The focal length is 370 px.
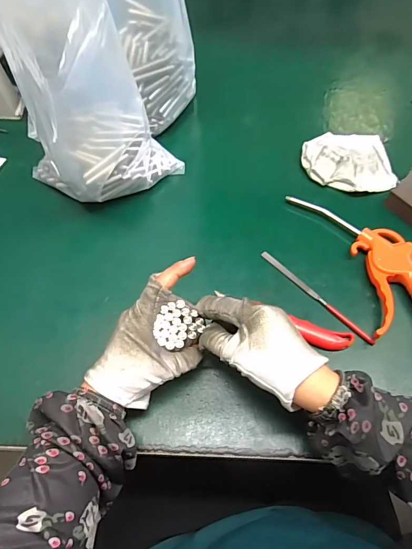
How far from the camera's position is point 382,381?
0.350m

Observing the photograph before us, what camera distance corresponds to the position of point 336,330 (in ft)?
1.255

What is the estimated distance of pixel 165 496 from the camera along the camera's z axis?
497mm

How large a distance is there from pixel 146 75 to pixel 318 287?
325 millimetres

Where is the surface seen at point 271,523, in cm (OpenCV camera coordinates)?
(7.1, 27.0, 35.9)

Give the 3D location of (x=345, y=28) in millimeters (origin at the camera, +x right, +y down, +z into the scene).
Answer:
(289, -487, 812)

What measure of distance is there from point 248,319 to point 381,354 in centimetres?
17.2

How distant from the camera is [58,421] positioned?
28.9 centimetres

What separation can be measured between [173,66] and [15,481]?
47.1cm

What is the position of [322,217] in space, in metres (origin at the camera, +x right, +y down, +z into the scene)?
(0.145, -0.066, 0.459)

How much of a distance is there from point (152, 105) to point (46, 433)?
0.402 metres

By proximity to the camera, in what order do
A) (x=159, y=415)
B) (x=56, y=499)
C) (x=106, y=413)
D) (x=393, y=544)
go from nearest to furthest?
(x=56, y=499) → (x=106, y=413) → (x=159, y=415) → (x=393, y=544)

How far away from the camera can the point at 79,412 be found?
29.0cm

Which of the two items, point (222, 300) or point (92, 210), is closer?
point (222, 300)

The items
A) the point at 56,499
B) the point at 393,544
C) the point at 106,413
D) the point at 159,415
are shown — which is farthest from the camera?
the point at 393,544

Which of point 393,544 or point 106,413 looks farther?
point 393,544

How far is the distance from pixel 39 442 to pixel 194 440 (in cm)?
12.9

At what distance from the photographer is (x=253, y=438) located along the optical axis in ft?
1.072

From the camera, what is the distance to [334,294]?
1.321ft

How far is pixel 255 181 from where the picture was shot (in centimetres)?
51.0

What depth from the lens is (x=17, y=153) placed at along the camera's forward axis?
1.793 feet

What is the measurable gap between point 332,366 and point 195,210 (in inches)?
10.07

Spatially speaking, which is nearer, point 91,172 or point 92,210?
point 91,172
